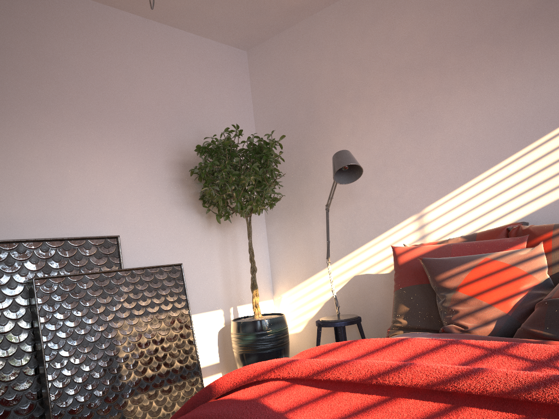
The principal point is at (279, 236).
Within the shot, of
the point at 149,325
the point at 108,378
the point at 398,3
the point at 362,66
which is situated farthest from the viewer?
the point at 362,66

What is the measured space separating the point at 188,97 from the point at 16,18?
1.30 metres

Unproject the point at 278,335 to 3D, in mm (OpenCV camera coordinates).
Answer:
(-6, 729, 3531)

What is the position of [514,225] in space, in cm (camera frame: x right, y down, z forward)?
(137, -6, 281)

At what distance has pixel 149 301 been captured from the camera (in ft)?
10.6

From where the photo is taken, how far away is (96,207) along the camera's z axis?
10.6 feet

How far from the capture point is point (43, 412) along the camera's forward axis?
107 inches

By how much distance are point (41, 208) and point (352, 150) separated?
7.26ft

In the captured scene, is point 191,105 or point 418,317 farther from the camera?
point 191,105

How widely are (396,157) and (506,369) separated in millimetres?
2335

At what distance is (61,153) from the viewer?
3110mm

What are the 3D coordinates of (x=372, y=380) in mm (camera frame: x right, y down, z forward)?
(254, 394, 1319)

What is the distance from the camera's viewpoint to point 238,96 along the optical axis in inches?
170

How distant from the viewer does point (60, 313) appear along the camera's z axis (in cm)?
281

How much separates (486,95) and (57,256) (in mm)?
2830

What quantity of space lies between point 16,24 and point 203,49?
1.50 metres

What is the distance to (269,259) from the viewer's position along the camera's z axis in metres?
4.37

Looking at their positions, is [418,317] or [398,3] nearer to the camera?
[418,317]

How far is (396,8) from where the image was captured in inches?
135

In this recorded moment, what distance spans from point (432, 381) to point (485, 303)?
1153 mm

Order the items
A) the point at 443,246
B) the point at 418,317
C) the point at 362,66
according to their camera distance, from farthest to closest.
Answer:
the point at 362,66, the point at 443,246, the point at 418,317

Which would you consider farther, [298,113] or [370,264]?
[298,113]

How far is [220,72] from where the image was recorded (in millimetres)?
4202
